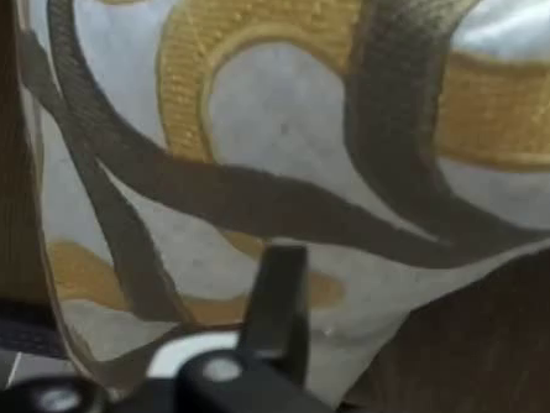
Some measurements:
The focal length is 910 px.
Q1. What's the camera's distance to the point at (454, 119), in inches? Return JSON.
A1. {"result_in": 6.3}

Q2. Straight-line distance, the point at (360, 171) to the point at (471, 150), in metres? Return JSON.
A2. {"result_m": 0.033}

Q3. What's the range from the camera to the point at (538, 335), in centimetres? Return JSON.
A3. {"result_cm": 41.9}

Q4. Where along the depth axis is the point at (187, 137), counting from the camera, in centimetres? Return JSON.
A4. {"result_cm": 22.5}

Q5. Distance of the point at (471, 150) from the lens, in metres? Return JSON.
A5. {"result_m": 0.161}

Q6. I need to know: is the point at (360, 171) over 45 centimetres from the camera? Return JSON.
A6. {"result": false}

